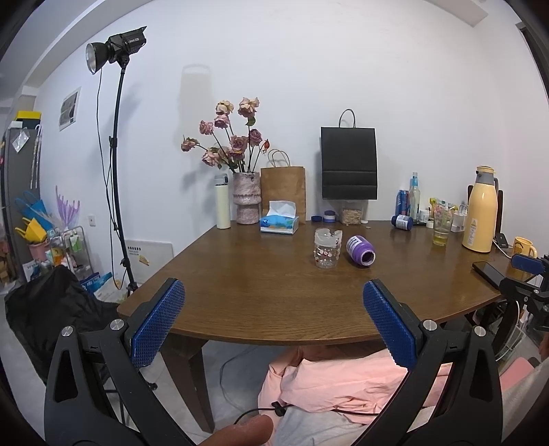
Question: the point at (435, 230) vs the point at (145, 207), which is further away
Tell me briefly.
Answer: The point at (145, 207) is further away.

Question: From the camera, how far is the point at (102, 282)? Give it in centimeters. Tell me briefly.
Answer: I'd estimate 113.5 cm.

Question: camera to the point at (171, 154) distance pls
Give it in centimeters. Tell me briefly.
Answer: Maybe 105.0 cm.

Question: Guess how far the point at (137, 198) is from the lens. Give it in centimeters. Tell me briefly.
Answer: It's about 112.3 cm away.

